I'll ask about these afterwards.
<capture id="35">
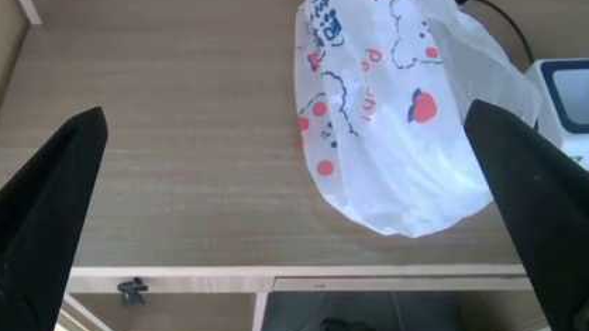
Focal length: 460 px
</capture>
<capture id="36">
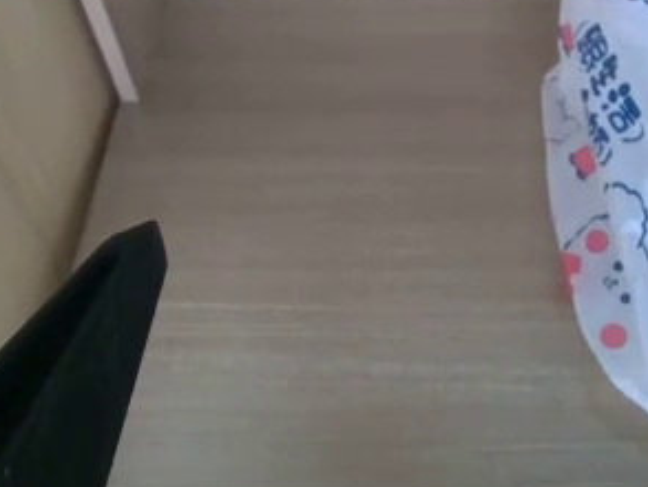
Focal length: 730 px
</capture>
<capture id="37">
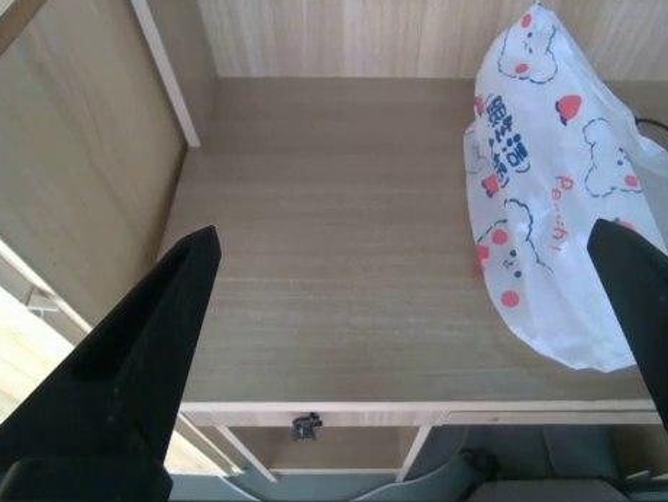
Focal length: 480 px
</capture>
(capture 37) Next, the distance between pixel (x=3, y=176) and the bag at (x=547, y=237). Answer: Around 431 mm.
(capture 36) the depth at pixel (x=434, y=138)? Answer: Around 586 mm.
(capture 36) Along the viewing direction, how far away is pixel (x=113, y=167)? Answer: Around 578 mm.
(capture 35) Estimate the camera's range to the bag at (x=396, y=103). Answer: Around 416 mm.
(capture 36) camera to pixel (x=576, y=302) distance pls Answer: Around 461 mm.
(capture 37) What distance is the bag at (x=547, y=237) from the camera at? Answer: Around 427 mm.
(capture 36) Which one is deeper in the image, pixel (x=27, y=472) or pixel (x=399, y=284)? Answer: Pixel (x=399, y=284).
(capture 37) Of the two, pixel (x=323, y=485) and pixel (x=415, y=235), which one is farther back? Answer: Pixel (x=323, y=485).
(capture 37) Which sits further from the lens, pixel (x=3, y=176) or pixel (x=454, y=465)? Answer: Pixel (x=454, y=465).
